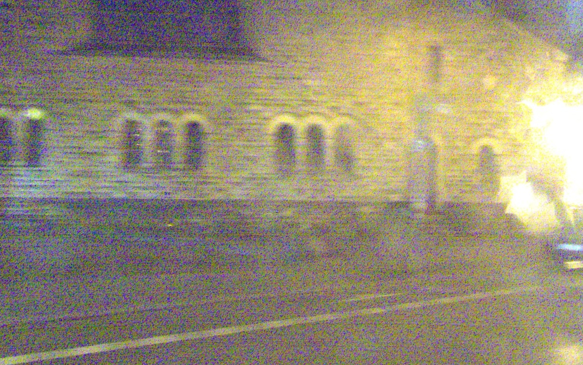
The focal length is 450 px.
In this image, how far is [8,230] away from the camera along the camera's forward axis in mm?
12042

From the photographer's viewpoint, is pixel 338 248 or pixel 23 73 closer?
pixel 338 248

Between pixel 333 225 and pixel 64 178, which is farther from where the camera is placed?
pixel 64 178

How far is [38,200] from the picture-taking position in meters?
15.4

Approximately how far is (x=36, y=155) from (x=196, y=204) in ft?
19.0

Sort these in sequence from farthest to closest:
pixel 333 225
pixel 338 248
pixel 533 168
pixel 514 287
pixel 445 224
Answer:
pixel 533 168 > pixel 445 224 > pixel 333 225 > pixel 338 248 > pixel 514 287

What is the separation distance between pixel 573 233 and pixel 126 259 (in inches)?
380

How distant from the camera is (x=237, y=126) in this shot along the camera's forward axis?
15915 millimetres

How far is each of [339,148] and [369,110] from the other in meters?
1.70

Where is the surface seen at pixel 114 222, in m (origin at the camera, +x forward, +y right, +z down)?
(15.55, -6.02, 1.30)

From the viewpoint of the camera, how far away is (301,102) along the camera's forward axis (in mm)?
15996

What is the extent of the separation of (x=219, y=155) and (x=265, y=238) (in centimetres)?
389

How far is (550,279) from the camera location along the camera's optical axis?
8.09 m

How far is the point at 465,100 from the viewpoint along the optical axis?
1744 centimetres

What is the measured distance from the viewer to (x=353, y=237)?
13.9 metres

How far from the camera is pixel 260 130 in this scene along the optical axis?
1592 centimetres

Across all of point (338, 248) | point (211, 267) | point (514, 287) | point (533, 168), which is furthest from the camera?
point (533, 168)

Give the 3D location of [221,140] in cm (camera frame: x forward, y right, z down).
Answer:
(1595, -243, -140)

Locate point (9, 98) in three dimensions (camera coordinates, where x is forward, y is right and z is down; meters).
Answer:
(15.54, -9.47, -2.72)

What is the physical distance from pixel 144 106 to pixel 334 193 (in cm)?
720

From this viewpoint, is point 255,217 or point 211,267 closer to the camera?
point 211,267

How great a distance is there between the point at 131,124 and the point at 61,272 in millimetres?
8876

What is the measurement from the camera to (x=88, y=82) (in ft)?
51.5
